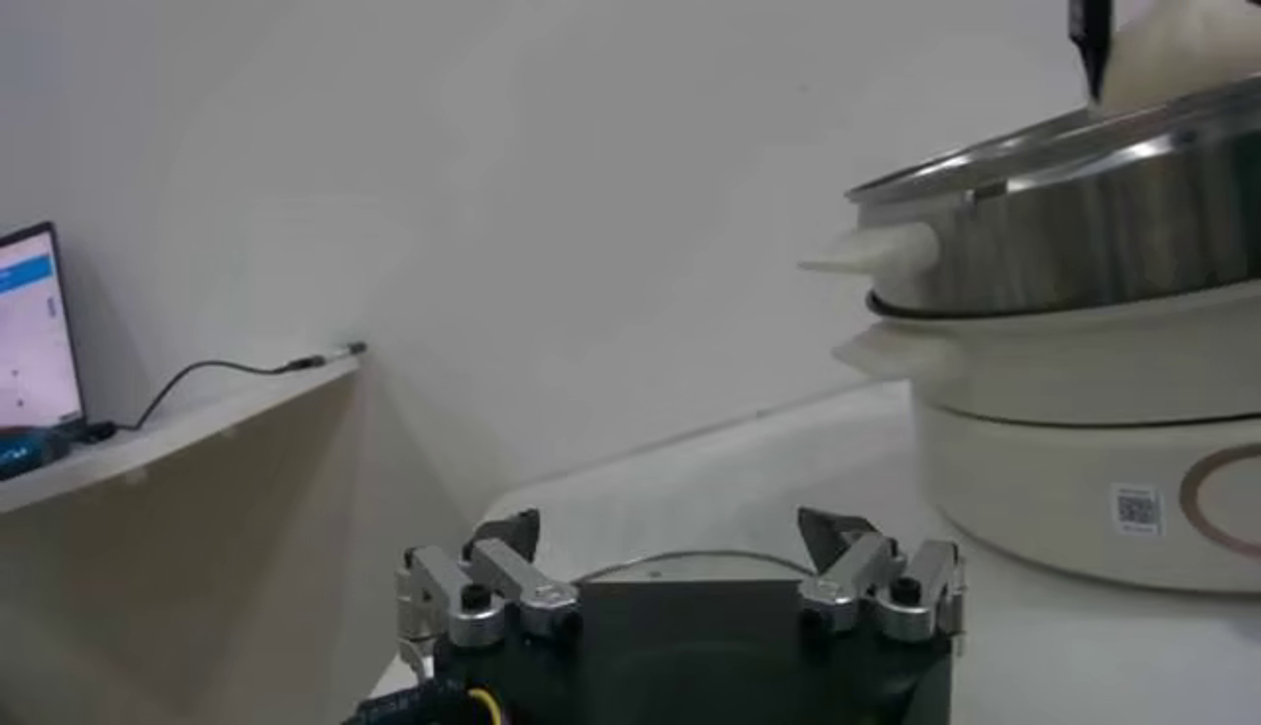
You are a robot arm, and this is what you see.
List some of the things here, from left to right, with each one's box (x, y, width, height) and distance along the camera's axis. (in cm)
1. laptop: [0, 223, 85, 214]; 73.5 cm
2. blue black object: [0, 428, 71, 53]; 52.1 cm
3. stainless steel steamer pot: [802, 77, 459, 242]; 26.7 cm
4. white electric cooker: [804, 79, 457, 512]; 27.8 cm

